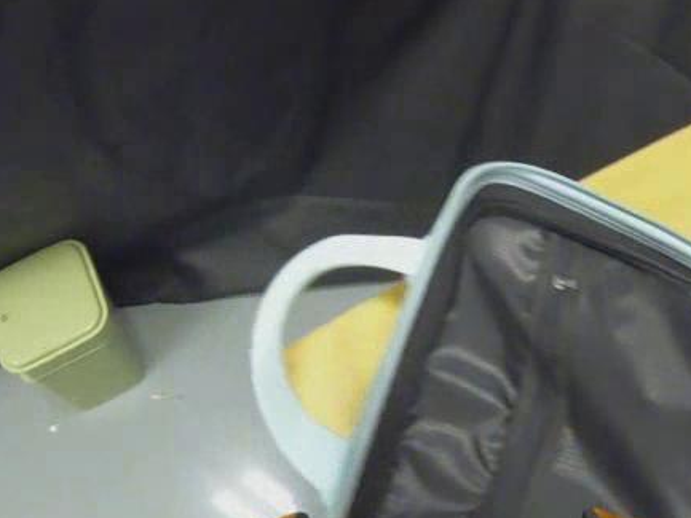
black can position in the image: Black can not found.
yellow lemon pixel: No yellow lemon in this image.
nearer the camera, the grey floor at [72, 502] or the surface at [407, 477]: The surface at [407, 477].
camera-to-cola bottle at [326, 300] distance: No cola bottle in this image.
